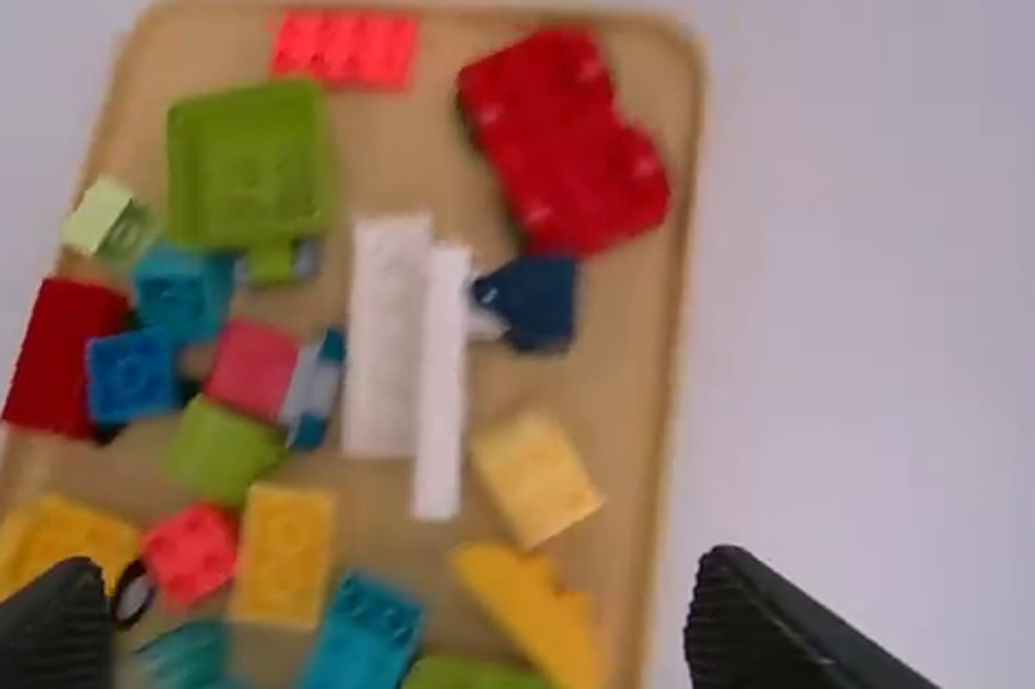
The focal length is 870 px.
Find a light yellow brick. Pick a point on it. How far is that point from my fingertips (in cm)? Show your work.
Where the fingertips would meet: pixel (402, 599), depth ≈ 9.5 cm
Light yellow brick: pixel (535, 480), depth ≈ 31.1 cm
Ahead = object depth - fingertip depth = 31.1 - 9.5 = 21.6 cm
Right of the fingertips ≈ 4.9 cm
Down from the fingertips ≈ 3.5 cm
Straight-line distance = √(ahead² + right² + down²) = √(21.6² + 4.9² + 3.5²) = 22.4 cm
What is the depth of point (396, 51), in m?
0.389
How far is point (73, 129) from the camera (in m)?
0.428
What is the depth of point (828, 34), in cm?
36.3
